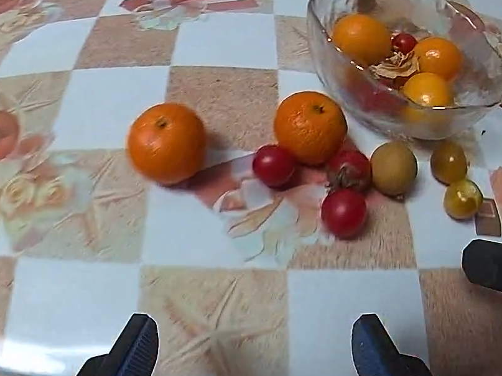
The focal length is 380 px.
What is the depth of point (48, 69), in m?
0.216
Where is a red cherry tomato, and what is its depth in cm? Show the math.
Pixel: (273, 165)
Edges: (254, 155), (292, 176)
Apparent size = √((292 - 254)² + (176 - 155)²) = 43 px
True size ≈ 2.1 cm
Depth = focal length × true size / apparent size = 380 × 2.1 / 43 = 18.6 cm
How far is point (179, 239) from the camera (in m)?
0.175
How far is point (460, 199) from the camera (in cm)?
17.7
